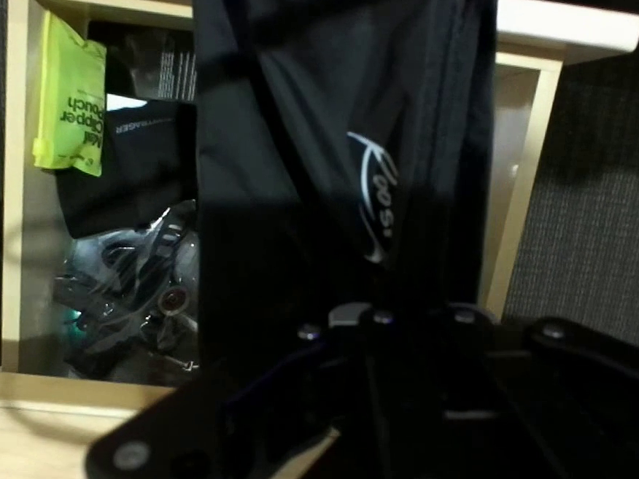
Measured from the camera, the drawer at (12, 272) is 13.4 inches away.
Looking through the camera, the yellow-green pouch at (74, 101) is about 13.8 inches away.
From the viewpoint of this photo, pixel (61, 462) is 9.0 inches away.
